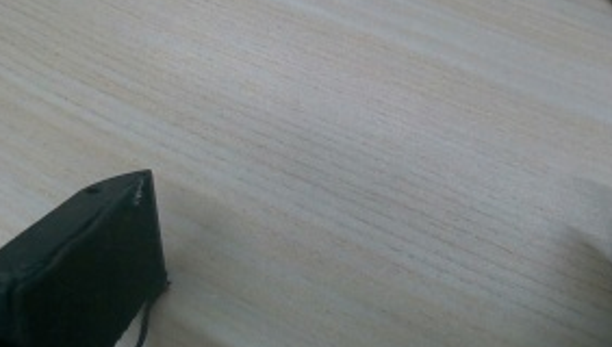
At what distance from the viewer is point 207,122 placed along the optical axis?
0.114 meters

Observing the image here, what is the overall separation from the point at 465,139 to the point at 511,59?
27mm

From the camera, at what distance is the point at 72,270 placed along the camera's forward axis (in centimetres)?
6.5

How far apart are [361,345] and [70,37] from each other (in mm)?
107

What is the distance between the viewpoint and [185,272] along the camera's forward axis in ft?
0.328

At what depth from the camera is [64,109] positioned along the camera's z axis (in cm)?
11.9

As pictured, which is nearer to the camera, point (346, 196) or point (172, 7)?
point (346, 196)

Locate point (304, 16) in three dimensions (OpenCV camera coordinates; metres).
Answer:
(0.000, -0.042, 0.126)

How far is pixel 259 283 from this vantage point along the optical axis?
0.098 meters

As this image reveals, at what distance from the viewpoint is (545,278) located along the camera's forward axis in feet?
0.306

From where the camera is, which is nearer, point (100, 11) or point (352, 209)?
point (352, 209)

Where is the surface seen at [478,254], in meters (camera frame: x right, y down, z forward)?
(0.036, 0.017, 0.096)

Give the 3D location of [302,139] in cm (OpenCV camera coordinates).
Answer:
(0.0, -0.8, 11.0)

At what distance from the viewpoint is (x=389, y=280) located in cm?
9.6

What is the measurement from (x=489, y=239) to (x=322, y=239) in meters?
0.035

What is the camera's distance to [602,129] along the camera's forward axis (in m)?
0.106

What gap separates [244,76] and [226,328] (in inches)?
2.35

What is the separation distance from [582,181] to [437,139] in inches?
1.32

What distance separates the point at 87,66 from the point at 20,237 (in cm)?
7.0

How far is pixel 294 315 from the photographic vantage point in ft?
0.310

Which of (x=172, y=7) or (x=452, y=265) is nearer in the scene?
(x=452, y=265)
